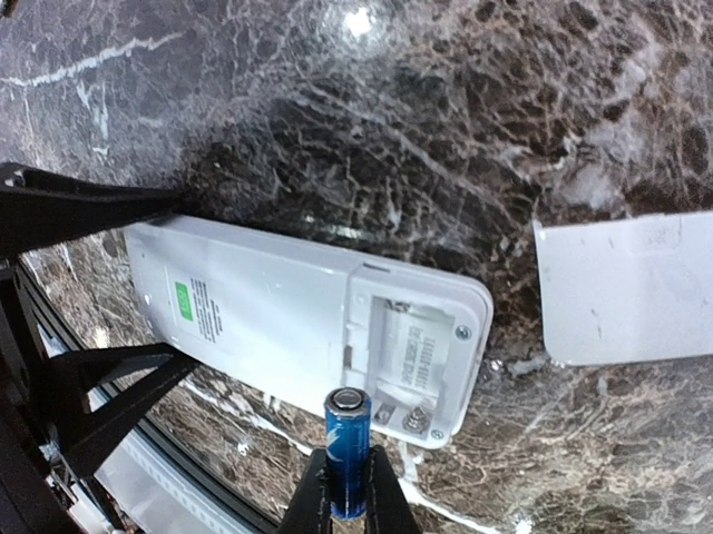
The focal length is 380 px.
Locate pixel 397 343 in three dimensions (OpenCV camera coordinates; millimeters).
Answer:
(14, 21, 103)

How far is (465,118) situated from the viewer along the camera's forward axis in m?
0.082

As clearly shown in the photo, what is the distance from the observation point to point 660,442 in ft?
0.269

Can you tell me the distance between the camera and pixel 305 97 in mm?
99

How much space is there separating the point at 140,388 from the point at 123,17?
15.9cm

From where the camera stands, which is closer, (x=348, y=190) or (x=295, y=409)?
(x=348, y=190)

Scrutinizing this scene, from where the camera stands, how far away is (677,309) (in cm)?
6.3

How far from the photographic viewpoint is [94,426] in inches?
4.55

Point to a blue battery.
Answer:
(347, 445)

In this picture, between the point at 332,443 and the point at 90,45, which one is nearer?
the point at 332,443

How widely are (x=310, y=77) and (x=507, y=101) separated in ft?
0.174

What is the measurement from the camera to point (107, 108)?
14.3 centimetres

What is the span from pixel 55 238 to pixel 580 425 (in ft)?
0.546

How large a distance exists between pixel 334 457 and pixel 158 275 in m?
0.094

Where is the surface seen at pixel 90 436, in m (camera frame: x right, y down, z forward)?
(-0.096, 0.063, 0.112)

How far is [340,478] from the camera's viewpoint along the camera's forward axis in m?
0.082

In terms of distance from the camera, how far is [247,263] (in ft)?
0.351

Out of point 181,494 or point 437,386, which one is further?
point 181,494
